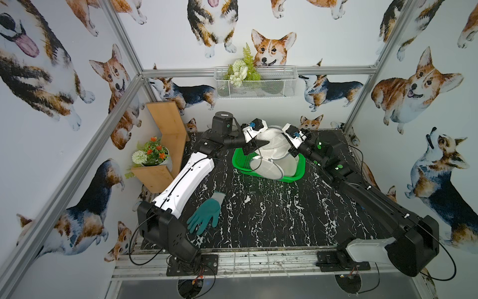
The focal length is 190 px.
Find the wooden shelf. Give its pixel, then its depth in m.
(168, 119), 1.050 m
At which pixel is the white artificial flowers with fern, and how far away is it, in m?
(240, 70), 0.807 m
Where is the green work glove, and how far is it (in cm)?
(208, 208), 91.1 cm
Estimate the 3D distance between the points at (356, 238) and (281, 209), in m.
0.330
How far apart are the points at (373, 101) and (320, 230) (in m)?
0.746
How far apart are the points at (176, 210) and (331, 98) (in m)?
1.035
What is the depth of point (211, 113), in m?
1.161
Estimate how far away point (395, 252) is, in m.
0.442
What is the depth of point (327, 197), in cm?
94.1
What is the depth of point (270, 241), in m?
0.816
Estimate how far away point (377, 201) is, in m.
0.474
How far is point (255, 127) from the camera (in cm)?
59.3
